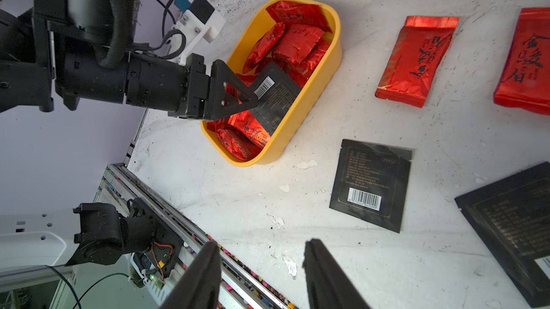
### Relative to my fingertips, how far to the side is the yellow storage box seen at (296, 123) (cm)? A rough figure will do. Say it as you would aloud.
Right: five centimetres

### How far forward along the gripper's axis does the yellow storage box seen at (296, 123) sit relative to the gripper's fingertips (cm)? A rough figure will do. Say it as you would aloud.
Twenty-two centimetres

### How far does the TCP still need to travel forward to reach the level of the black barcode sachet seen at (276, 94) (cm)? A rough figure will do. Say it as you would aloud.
Twenty-five centimetres

